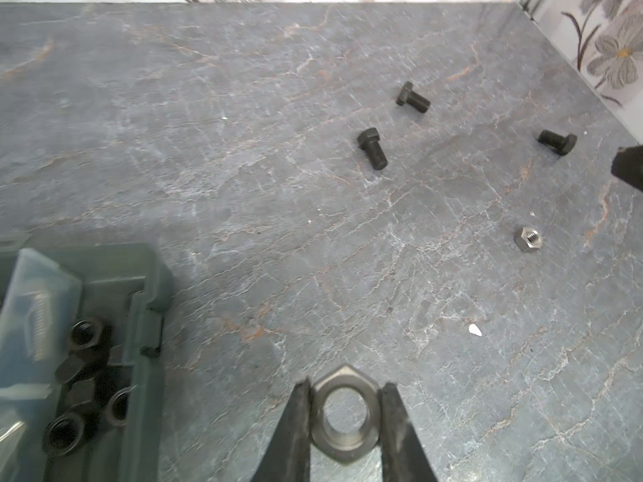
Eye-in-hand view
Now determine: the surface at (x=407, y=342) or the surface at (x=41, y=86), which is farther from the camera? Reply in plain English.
Of the pair the surface at (x=407, y=342) and the surface at (x=41, y=86), the one farther out is the surface at (x=41, y=86).

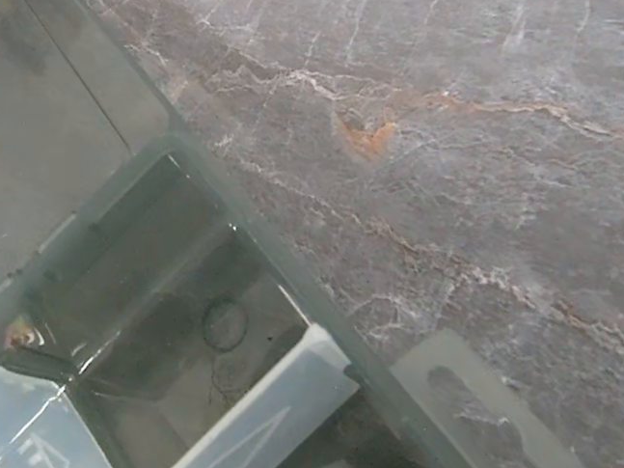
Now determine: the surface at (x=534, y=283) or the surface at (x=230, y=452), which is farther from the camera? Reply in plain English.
Of the pair the surface at (x=534, y=283) and the surface at (x=230, y=452), the one farther out is the surface at (x=534, y=283).

